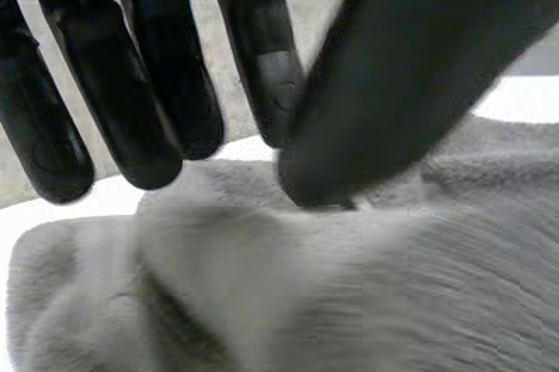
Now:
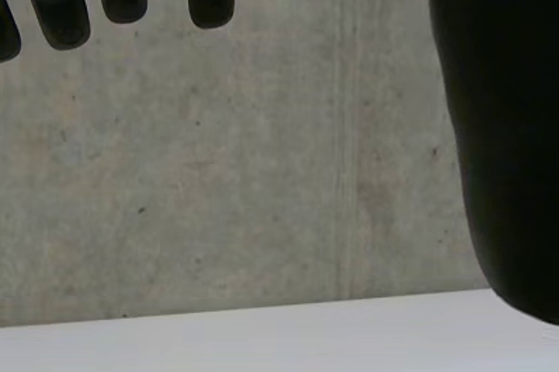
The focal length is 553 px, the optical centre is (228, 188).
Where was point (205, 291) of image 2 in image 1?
out of view
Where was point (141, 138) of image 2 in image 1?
out of view
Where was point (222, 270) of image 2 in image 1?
out of view
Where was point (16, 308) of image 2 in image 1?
out of view
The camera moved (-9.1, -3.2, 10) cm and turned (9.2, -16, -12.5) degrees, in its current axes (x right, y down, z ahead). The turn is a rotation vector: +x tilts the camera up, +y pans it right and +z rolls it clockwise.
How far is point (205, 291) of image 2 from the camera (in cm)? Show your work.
Same point in image 1: out of view, so can't triangulate
Estimated depth: about 53.1 cm
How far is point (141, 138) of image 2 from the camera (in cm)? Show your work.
Same point in image 1: out of view, so can't triangulate
Estimated depth: about 50.5 cm
